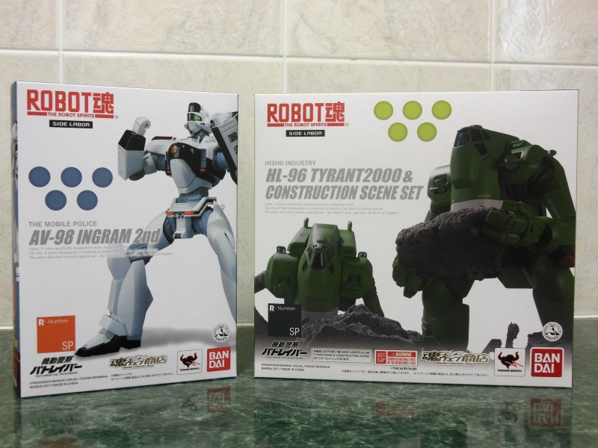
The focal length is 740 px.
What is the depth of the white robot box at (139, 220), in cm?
49.9
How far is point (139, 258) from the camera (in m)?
0.472
